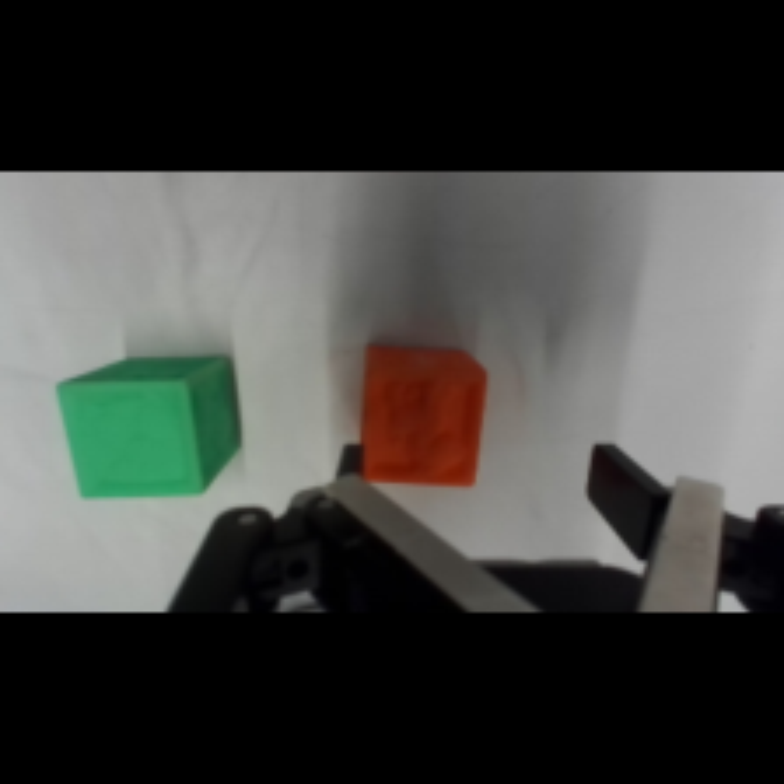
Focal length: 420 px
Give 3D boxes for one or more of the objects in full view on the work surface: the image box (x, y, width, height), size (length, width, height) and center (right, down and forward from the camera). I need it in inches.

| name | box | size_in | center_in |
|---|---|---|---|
| red cube | [364, 346, 122, 140] | [2.2, 2.0, 2.2] | [0.5, 0.3, 8.1] |
| green cube | [60, 357, 182, 140] | [2.3, 2.2, 2.0] | [-4.3, 0.5, 8.1] |

